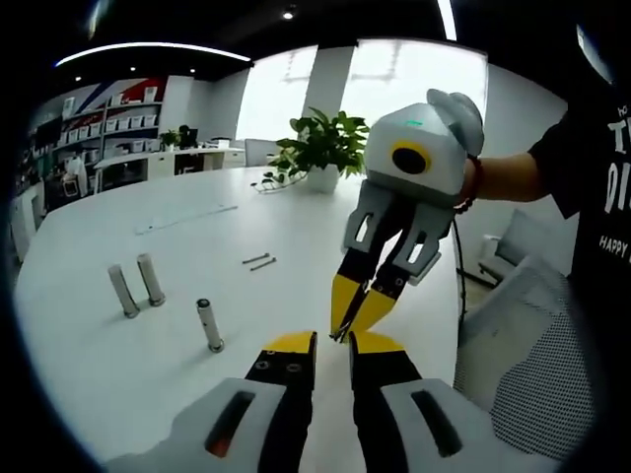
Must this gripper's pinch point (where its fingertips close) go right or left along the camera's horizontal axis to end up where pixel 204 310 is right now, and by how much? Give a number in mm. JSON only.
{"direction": "left", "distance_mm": 105}

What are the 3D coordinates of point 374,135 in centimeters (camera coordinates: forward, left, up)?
(11.6, -2.9, 6.4)

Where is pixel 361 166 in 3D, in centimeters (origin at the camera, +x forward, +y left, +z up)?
(84.5, -14.3, 31.5)

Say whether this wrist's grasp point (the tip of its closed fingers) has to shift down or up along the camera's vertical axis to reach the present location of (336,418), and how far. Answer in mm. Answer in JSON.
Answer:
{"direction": "down", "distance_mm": 95}

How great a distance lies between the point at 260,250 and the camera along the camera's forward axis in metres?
0.360

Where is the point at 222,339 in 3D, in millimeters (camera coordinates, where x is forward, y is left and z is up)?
(182, 111, -105)

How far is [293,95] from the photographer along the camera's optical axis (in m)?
2.749

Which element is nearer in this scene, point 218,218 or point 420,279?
point 420,279

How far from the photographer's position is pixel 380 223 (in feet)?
0.506

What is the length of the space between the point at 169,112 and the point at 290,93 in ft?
10.354

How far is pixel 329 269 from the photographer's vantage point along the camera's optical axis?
35.0cm

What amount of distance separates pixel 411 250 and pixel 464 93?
263.5 centimetres

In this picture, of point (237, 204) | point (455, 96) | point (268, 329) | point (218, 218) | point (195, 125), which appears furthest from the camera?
point (195, 125)

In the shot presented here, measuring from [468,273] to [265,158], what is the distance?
244.9 centimetres

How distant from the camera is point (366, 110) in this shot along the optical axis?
220.7 cm

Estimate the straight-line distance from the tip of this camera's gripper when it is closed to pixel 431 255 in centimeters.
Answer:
8.7

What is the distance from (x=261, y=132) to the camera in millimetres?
3274

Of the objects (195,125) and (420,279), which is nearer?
(420,279)

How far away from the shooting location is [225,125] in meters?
3.772

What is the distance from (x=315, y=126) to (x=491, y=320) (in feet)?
2.690

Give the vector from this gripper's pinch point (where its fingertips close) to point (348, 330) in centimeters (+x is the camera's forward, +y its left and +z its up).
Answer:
(1.9, -1.1, -0.4)

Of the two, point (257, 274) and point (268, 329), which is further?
point (257, 274)

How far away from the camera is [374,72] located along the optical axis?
6.507 ft

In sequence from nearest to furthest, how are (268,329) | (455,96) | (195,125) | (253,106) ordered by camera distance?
(455,96) < (268,329) < (253,106) < (195,125)

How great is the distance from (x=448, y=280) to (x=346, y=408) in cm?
34.6

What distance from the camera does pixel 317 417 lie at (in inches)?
5.10

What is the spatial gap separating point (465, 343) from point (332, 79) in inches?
120.96
